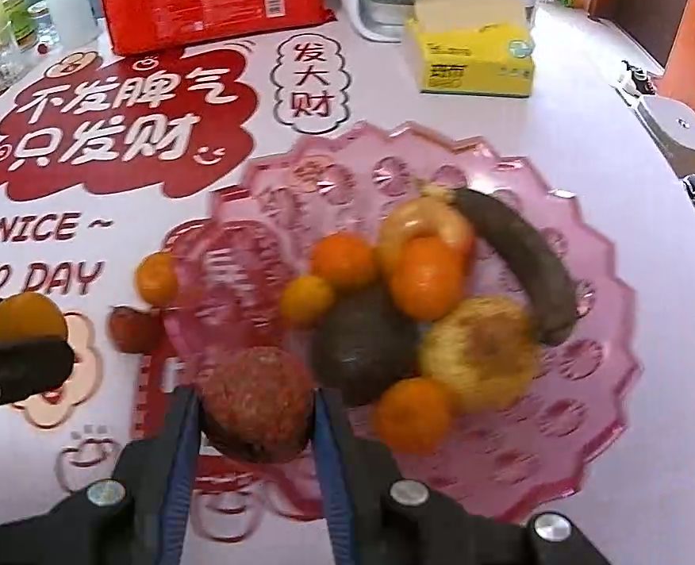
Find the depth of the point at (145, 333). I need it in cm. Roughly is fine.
Approximately 29 cm.
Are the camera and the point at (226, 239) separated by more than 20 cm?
Yes
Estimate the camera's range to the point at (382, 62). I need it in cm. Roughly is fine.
It's roughly 52 cm from the lens.
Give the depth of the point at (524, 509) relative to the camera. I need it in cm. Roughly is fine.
I'd estimate 19 cm.
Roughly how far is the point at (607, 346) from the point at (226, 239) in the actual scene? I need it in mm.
About 238 mm, straight-line.
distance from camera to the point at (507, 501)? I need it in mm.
That's 199 mm.
